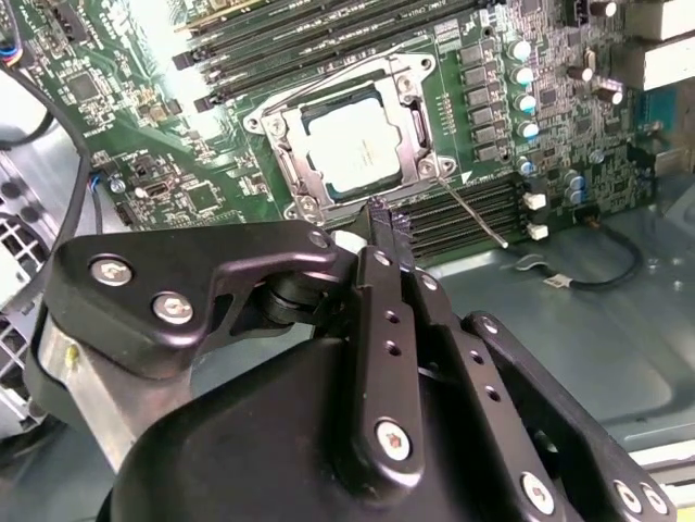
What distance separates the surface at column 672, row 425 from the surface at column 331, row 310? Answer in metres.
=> Approximately 0.133 metres.
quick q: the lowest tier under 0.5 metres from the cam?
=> I can't find the lowest tier in this picture.
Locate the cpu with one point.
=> column 353, row 152
